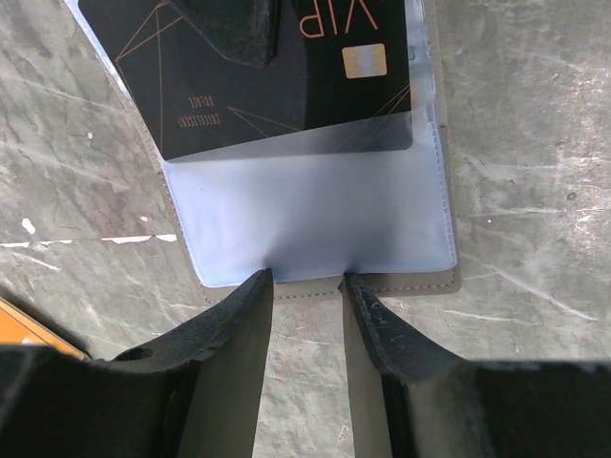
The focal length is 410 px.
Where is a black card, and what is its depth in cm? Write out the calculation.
Position in the image: (217, 100)
Endpoints: (123, 80), (409, 80)
Span in pixels = 409 - 123 = 286 px
Physical span ≈ 8.1 cm
Distance from the camera = focal length · physical span / span in pixels = 410 · 8.1 / 286 = 11.6 cm
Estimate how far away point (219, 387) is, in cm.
7.3
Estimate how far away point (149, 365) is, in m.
0.063
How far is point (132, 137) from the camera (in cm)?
15.1
